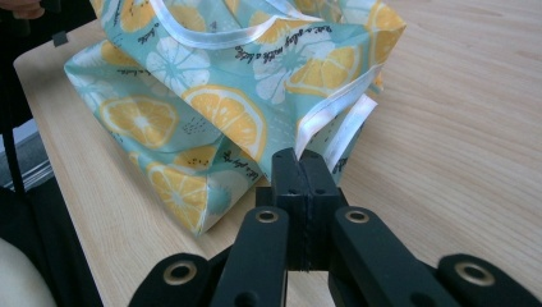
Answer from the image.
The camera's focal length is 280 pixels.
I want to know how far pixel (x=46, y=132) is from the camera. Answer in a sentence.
Its depth is about 11.1 inches.
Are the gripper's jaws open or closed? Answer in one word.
Closed
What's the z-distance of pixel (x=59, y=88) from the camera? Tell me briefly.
13.1 inches.
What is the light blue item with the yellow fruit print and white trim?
A fabric bag
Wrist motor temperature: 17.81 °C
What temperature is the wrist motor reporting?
The wrist motor is reporting 17.81 °C.
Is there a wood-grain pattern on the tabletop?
Yes, the tabletop has a light wood-grain pattern.
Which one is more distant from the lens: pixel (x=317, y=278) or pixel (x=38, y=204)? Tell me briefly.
Pixel (x=38, y=204), by depth.
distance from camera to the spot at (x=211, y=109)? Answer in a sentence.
I'd say 6.1 inches.
